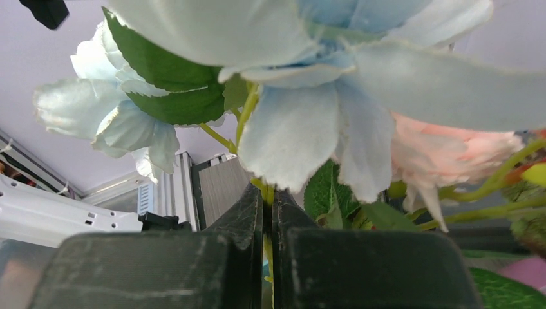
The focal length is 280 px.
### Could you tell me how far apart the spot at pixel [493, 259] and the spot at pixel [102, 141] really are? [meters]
0.514

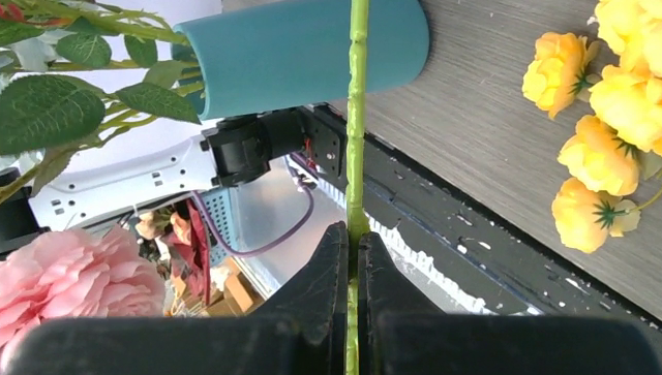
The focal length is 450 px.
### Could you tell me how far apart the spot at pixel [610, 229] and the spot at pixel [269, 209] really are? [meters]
0.648

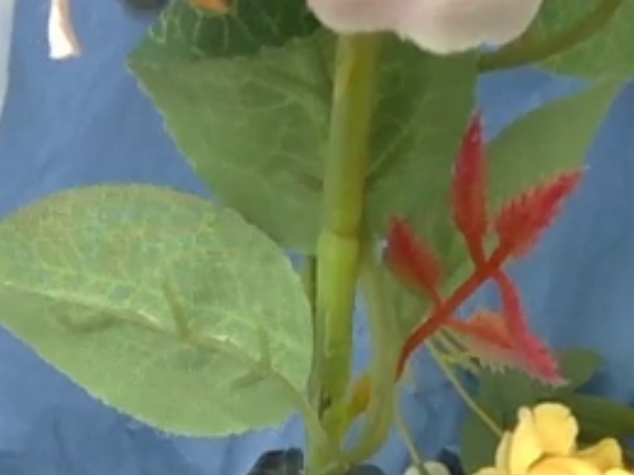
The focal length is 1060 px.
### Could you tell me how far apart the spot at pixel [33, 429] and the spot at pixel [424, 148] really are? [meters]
0.568

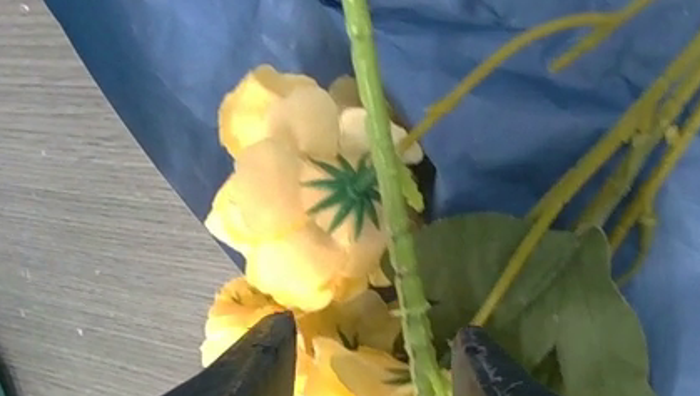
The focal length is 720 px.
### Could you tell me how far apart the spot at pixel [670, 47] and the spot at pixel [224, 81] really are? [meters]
0.115

